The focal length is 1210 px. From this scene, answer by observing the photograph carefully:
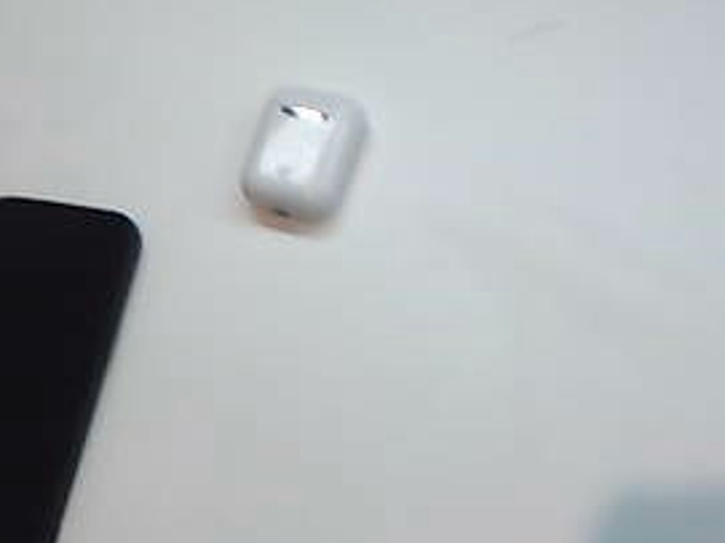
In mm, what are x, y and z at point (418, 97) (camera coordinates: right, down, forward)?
(24, -74, 525)

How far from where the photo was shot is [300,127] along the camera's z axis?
0.51 metres

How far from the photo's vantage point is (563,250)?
19.20 inches

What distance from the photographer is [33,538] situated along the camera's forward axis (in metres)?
0.48

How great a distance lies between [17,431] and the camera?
49.5cm

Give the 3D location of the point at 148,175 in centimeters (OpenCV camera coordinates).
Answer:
(-9.6, -4.3, 53.9)

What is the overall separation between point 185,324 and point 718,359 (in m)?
0.20

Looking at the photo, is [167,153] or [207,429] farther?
[167,153]

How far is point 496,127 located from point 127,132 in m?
0.17

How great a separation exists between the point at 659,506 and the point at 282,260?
0.17 meters

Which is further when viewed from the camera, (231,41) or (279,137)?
(231,41)

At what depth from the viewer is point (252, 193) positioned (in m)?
0.51

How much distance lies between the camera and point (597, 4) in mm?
523

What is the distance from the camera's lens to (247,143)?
1.755ft

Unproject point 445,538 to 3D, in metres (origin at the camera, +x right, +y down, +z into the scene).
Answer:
(0.029, 0.097, 0.457)

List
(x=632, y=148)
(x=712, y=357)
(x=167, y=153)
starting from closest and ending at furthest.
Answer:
(x=712, y=357)
(x=632, y=148)
(x=167, y=153)

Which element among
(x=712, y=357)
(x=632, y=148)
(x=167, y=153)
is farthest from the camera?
(x=167, y=153)

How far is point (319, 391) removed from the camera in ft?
1.60

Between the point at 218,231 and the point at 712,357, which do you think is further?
the point at 218,231

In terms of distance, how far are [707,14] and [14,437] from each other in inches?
12.99

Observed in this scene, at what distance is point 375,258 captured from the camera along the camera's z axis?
502mm

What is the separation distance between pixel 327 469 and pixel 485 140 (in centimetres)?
14.9

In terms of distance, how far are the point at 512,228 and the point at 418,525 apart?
0.12 meters
